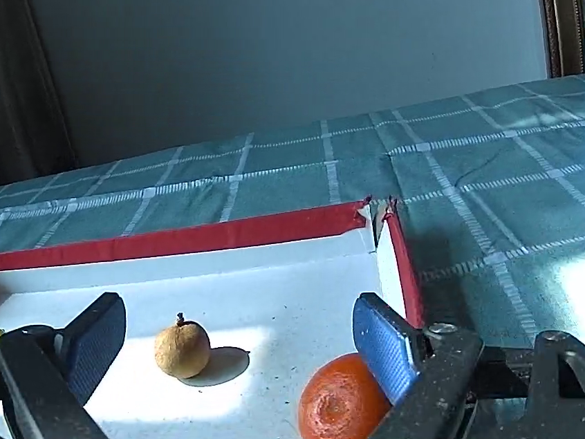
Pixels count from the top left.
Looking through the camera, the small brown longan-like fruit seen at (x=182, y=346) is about 24.2 cm away.
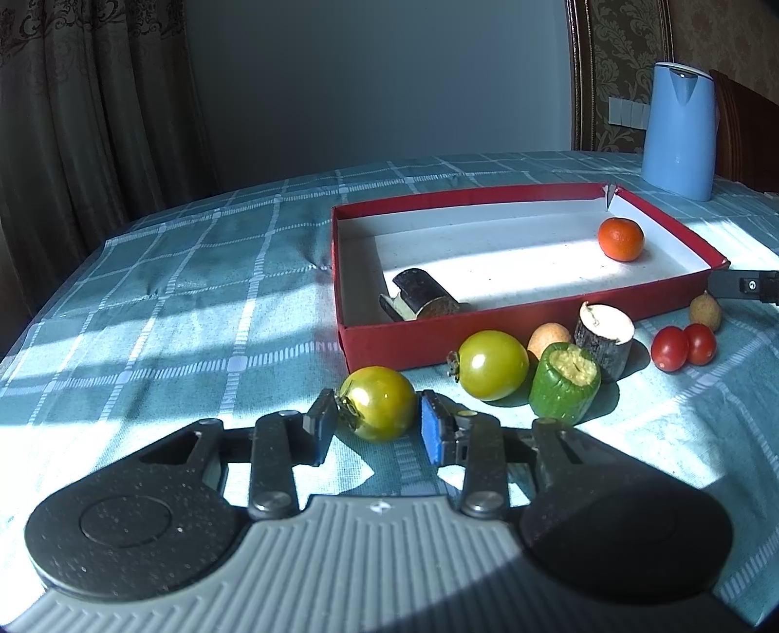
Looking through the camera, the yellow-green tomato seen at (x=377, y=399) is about 14.0 cm away.
